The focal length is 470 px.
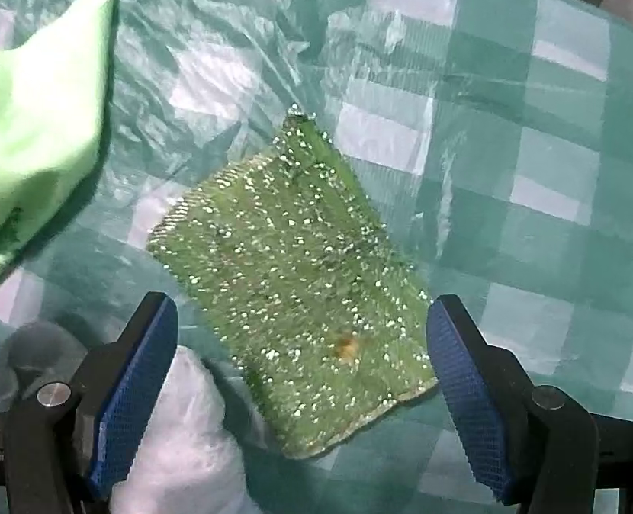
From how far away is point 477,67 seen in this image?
0.161m

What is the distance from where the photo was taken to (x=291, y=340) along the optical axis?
0.523 feet

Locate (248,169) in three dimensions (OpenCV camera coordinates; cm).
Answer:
(-2.5, -3.1, 16.7)

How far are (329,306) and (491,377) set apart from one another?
7.7cm

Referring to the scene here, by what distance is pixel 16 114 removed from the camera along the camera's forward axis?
160 mm

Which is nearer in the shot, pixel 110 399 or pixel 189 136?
pixel 110 399

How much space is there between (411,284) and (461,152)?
0.052 metres

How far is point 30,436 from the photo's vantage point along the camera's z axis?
0.065 metres

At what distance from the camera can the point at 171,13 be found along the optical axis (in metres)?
0.172

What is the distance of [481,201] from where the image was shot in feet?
0.534

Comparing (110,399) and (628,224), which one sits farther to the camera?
(628,224)

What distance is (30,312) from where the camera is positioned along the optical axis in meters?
0.182

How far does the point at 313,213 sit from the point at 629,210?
125 millimetres

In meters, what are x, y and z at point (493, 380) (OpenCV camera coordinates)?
(0.034, 0.025, 0.084)

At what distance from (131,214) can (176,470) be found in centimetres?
9.9

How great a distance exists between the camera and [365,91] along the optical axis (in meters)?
0.166

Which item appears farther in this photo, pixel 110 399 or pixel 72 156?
pixel 72 156
